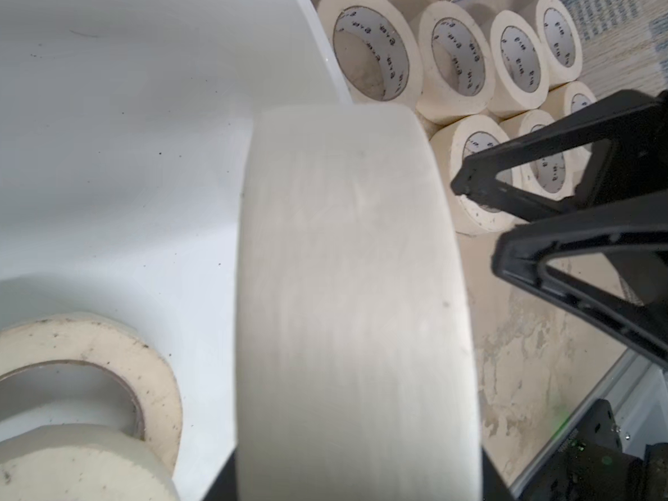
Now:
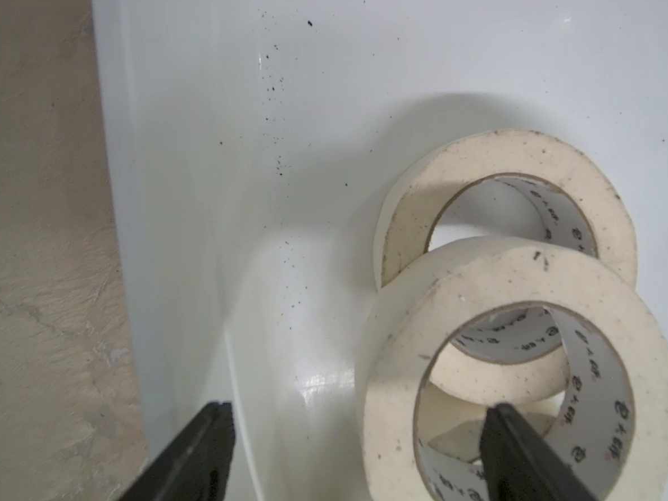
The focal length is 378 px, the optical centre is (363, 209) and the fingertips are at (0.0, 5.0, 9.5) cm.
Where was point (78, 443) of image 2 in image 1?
out of view
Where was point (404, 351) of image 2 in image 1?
out of view
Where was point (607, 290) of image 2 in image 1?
[85, 467]
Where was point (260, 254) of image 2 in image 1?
out of view
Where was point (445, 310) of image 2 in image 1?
out of view
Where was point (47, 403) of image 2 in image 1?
out of view
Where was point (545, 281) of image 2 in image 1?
[9, 494]
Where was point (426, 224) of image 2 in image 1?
out of view
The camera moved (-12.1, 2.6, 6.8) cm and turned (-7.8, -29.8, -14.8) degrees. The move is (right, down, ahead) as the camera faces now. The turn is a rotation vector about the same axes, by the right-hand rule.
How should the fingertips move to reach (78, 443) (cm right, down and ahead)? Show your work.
Same point in image 1: out of view, so can't triangulate
Depth ≈ 19.1 cm
Right of the camera ≈ -14.4 cm
Down from the camera ≈ 11.1 cm
Offset = (right, down, depth) - fingertips = (-14.4, 11.1, 19.1) - (0.0, 5.0, 9.5) = (-14.4, 6.1, 9.6) cm
If I closed now, would that point be between the fingertips? no
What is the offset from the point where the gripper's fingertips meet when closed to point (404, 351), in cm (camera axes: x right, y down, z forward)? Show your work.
Same point in image 1: out of view, so can't triangulate
Depth ≈ 12.7 cm
Right of the camera ≈ 1.4 cm
Down from the camera ≈ 4.5 cm
Offset = (right, down, depth) - fingertips = (1.4, 4.5, 12.7) - (0.0, 5.0, 9.5) = (1.4, -0.5, 3.2) cm
If I closed now, would that point be between the fingertips? no
